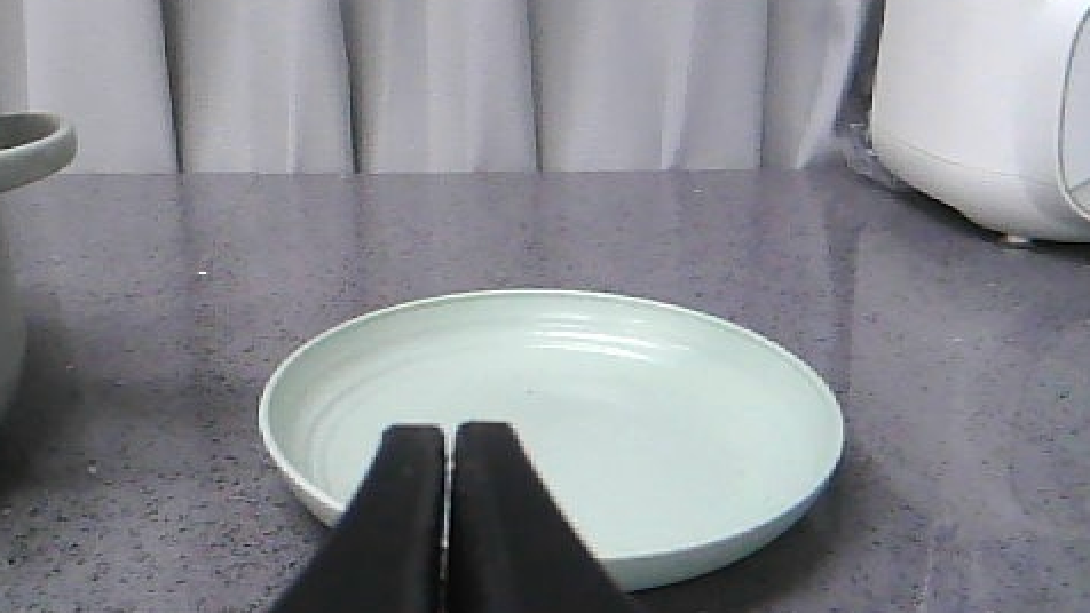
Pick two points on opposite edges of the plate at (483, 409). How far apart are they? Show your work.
Real size ≈ 19.4 cm
Edge pixels: (280, 364), (823, 485)
Apparent size = √((823 − 280)² + (485 − 364)²) = 556 px
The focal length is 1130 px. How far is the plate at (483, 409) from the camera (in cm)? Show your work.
Depth = focal length × real size ÷ apparent size = 1130 × 19.4 ÷ 556 = 39.4 cm
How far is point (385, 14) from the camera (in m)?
0.77
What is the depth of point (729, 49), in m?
0.76
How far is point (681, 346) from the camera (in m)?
0.46
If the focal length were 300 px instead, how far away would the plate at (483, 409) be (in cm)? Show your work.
Depth = focal length × real size ÷ apparent size = 300 × 19.4 ÷ 556 = 10.5 cm
